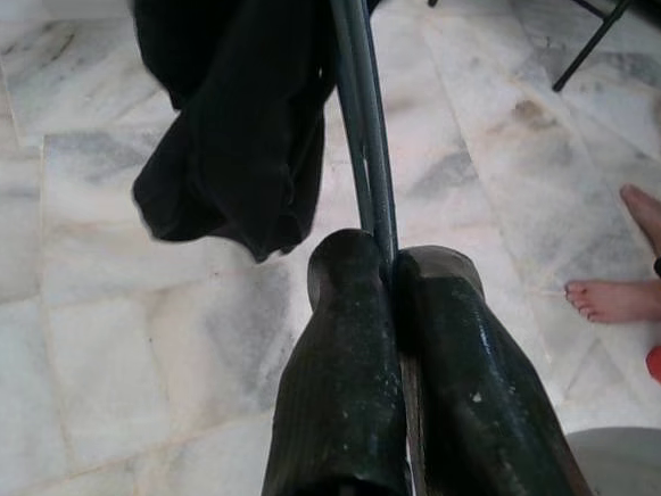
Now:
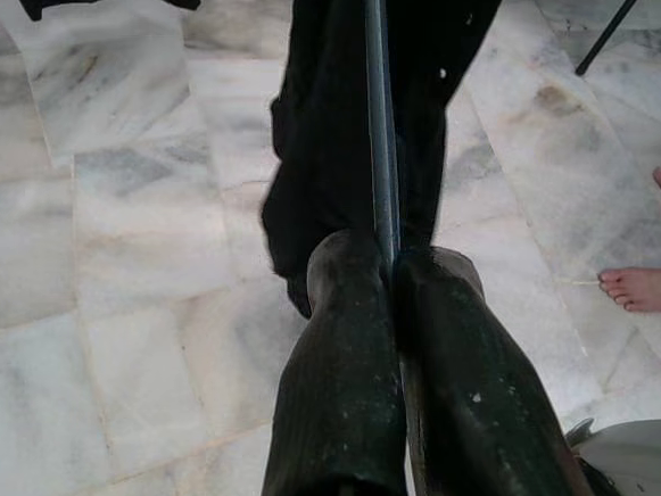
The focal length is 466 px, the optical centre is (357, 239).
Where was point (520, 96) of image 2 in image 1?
[499, 107]
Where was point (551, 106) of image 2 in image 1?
[528, 119]
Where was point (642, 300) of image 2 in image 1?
[604, 312]
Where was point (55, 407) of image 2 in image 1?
[10, 397]
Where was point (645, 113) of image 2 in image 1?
[615, 132]
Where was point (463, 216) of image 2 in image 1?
[439, 222]
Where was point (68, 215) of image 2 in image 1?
[35, 198]
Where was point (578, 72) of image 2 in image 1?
[555, 88]
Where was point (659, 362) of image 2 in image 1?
[617, 372]
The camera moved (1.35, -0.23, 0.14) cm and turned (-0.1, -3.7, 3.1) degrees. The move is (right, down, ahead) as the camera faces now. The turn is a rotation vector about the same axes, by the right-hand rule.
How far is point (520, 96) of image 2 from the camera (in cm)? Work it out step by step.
Match in image 1: (499, 107)
Lens distortion: small
Corrected for the turn = (499, 107) rotated by (0.1, 3.7, -3.1) degrees = (525, 95)
Shift in x = 525 − 520 = 5 px, too small to triangulate
Depth by eye ≈ 108.9 cm
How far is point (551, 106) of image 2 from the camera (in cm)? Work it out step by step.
Match in image 1: (528, 119)
Lens distortion: small
Corrected for the turn = (528, 119) rotated by (0.1, 3.7, -3.1) degrees = (556, 105)
Shift in x = 556 − 551 = 5 px, too small to triangulate
Depth by eye ≈ 108.8 cm
